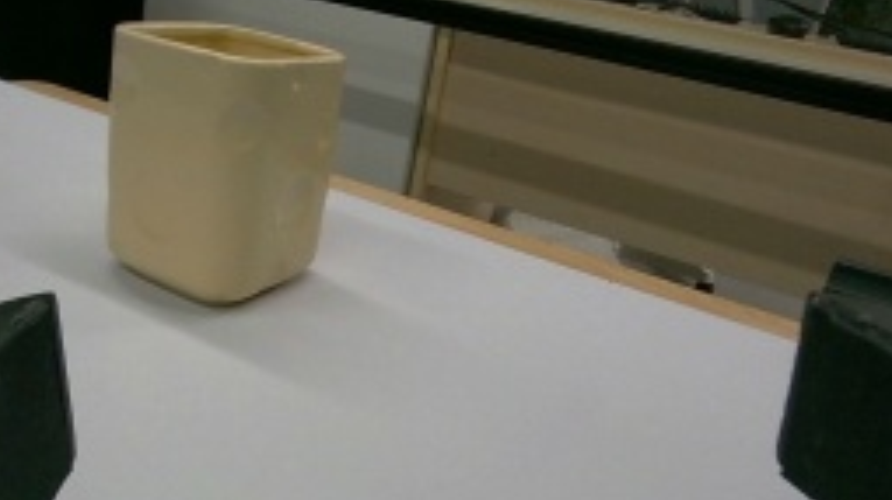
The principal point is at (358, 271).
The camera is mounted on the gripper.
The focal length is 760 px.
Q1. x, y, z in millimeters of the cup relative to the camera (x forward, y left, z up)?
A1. (303, 54, 45)

